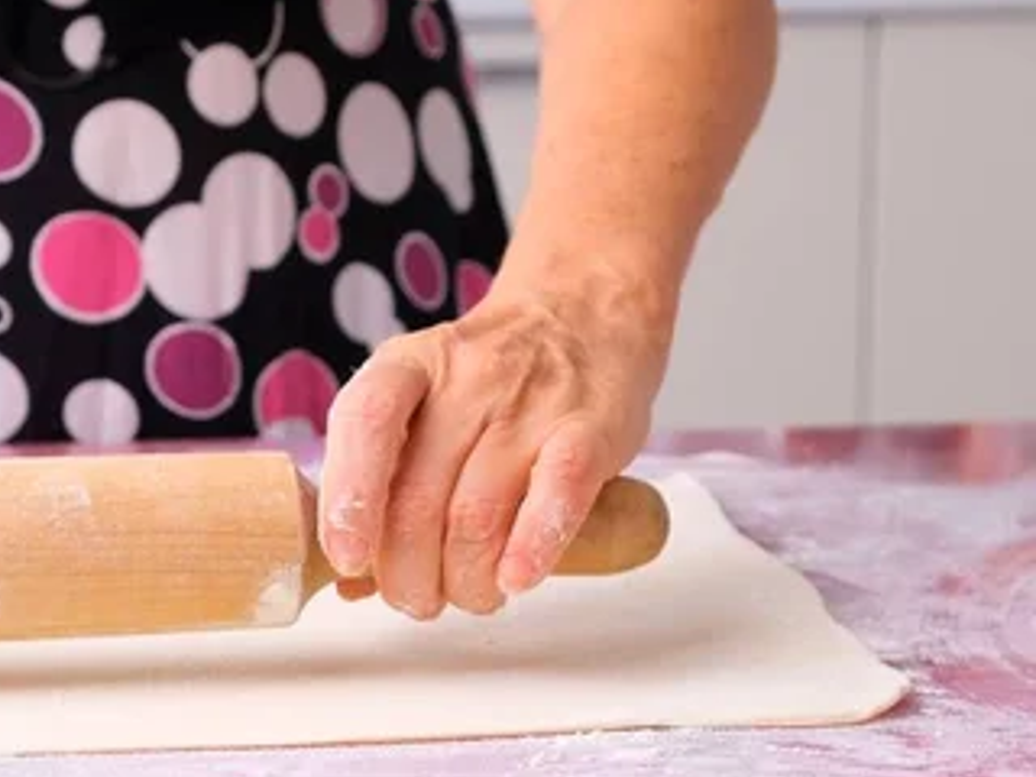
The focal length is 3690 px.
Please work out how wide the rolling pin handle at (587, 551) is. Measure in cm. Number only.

2.9

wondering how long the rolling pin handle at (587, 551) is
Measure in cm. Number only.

11.0

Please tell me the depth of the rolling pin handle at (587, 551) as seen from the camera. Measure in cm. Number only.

113.0

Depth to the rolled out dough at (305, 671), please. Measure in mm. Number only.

1110

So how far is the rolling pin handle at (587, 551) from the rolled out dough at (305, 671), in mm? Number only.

97

